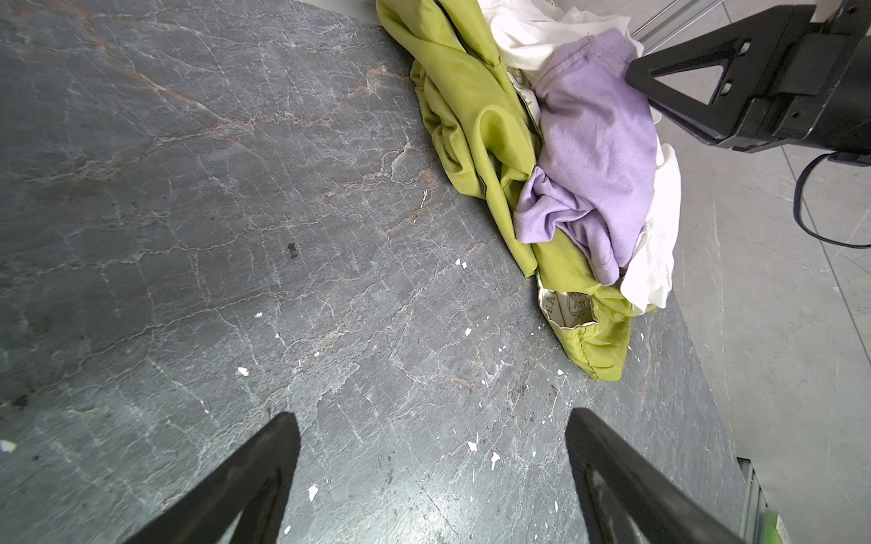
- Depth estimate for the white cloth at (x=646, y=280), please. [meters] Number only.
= 0.318
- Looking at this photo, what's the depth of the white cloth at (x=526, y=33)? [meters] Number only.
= 0.265
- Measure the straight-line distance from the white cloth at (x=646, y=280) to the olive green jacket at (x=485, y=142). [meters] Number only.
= 0.223
